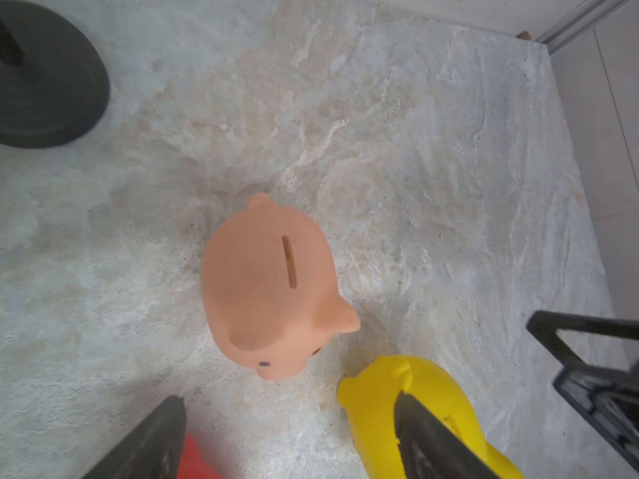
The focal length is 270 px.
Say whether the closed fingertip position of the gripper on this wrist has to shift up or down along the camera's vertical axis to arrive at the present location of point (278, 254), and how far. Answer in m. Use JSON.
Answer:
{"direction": "up", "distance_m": 0.045}

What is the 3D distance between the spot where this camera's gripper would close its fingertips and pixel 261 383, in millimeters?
162

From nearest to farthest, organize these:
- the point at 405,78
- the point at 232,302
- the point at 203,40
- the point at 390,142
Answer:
the point at 232,302 < the point at 203,40 < the point at 390,142 < the point at 405,78

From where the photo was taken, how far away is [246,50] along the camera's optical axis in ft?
0.943

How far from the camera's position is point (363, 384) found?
0.241 m

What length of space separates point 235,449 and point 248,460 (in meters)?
0.016

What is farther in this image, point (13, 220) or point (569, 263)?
point (569, 263)

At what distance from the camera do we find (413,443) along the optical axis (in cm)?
7.8

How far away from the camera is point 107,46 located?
0.752 feet

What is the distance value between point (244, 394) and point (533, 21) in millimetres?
679

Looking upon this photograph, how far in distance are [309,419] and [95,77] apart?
0.335 m

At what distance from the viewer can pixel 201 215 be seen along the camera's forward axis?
0.778 feet

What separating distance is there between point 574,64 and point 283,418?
28.45 inches

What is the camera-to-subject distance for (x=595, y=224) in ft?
1.693

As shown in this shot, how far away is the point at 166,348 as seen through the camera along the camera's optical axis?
0.207m

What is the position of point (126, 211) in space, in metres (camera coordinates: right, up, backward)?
(-0.165, 0.022, -0.212)

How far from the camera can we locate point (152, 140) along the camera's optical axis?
231mm

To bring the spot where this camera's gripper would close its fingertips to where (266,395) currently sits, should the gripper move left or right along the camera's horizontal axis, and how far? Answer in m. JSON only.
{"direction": "left", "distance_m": 0.039}

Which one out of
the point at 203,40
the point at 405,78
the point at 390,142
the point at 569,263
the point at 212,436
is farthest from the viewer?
the point at 569,263

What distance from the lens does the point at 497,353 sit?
1.169 ft

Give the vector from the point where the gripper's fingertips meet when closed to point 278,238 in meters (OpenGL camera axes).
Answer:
(-0.018, 0.055, -0.080)

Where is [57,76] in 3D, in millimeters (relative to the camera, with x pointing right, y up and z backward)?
(-208, 122, -196)

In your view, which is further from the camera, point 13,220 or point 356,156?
point 356,156

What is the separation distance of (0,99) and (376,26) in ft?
1.305

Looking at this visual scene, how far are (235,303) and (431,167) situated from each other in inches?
12.22

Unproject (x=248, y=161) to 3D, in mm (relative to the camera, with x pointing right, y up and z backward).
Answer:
(-73, 73, -265)

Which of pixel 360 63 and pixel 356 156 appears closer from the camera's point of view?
pixel 356 156
